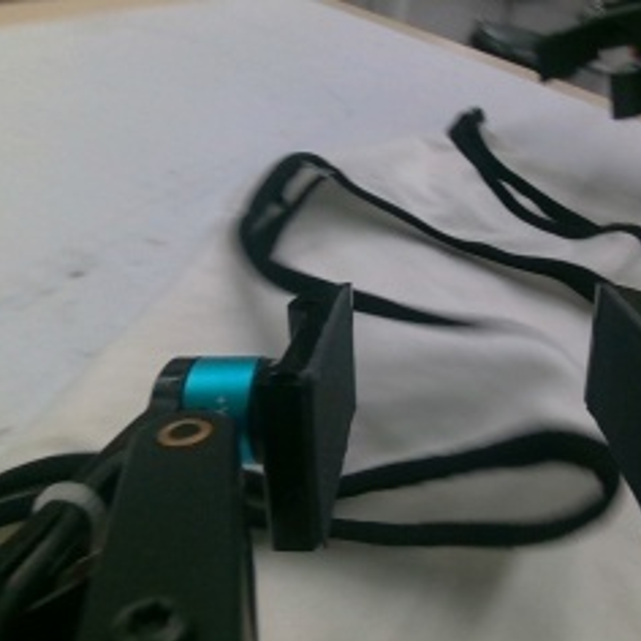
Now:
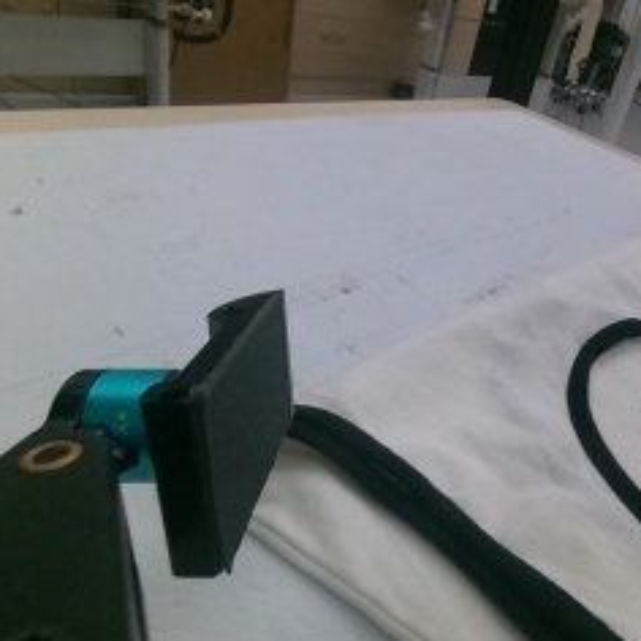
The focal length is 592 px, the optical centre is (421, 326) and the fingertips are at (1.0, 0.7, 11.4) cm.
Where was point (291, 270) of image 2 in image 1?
out of view
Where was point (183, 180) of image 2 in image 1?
out of view
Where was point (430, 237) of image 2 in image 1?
[186, 176]
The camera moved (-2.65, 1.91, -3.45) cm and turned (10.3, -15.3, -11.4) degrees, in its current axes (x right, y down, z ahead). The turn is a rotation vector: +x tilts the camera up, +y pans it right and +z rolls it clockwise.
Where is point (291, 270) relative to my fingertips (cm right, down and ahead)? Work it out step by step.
Match in image 1: out of view, so can't triangulate
Depth ≈ 27.0 cm
Right of the camera = (x - centre x) * depth / focal length = (291 - 421) * 27.0 / 592 = -5.9 cm
Down from the camera = (y - centre y) * depth / focal length = (270 - 326) * 27.0 / 592 = -2.6 cm
Offset = (right, down, depth) - fingertips = (-5.9, -2.6, 27.0) - (1.0, 0.7, 11.4) = (-6.9, -3.3, 15.6) cm
Would the fingertips close on that exact spot? no
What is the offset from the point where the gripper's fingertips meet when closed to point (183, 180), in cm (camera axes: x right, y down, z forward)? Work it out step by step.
Match in image 1: out of view, so can't triangulate
Depth ≈ 32.2 cm
Right of the camera = (x - centre x) * depth / focal length = (183 - 421) * 32.2 / 592 = -12.9 cm
Down from the camera = (y - centre y) * depth / focal length = (180 - 326) * 32.2 / 592 = -7.9 cm
Offset = (right, down, depth) - fingertips = (-12.9, -7.9, 32.2) - (1.0, 0.7, 11.4) = (-13.9, -8.6, 20.8) cm
Would the fingertips close on that exact spot? no
